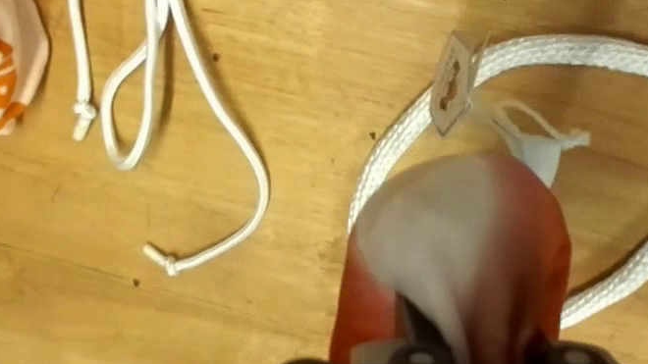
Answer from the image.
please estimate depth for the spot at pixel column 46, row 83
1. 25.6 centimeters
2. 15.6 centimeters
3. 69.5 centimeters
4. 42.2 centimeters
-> 4
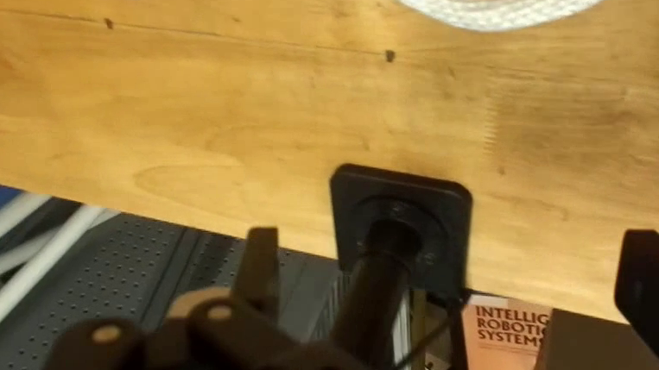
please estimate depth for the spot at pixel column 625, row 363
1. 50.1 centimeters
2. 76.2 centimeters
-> 2
